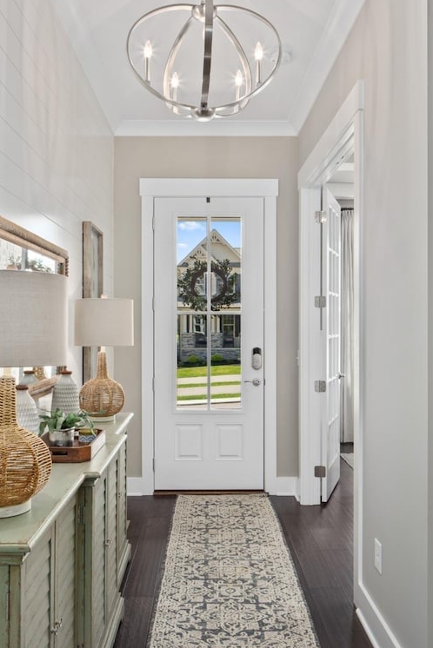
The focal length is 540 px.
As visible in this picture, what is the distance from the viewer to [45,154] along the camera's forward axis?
237 centimetres

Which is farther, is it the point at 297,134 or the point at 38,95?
the point at 297,134

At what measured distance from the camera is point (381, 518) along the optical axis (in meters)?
2.19

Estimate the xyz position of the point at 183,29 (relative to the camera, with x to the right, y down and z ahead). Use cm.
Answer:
(-13, -114, 211)

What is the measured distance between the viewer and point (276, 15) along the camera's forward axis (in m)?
2.79

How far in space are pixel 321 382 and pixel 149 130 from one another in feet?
7.55

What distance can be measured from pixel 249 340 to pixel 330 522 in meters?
1.43

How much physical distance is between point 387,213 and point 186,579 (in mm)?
2019

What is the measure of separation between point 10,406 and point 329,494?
10.8ft

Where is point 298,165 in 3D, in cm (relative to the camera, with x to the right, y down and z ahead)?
(63, -122, 416)

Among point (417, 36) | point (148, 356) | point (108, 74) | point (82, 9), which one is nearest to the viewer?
point (417, 36)

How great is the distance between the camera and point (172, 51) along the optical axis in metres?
2.12

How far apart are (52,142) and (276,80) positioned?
1.69 metres

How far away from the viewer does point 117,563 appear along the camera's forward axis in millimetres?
2465

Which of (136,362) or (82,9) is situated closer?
(82,9)

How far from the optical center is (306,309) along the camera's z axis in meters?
3.92

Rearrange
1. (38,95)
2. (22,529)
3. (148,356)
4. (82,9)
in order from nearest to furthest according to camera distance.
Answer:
1. (22,529)
2. (38,95)
3. (82,9)
4. (148,356)

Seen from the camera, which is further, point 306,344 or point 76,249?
point 306,344

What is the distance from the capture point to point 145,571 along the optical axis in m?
2.82

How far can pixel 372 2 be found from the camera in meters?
2.36

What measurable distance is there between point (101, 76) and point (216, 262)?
4.98 feet

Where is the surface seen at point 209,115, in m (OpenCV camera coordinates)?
(-0.03, -0.83, 2.15)

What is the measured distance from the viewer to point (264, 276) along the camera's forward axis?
4154 millimetres
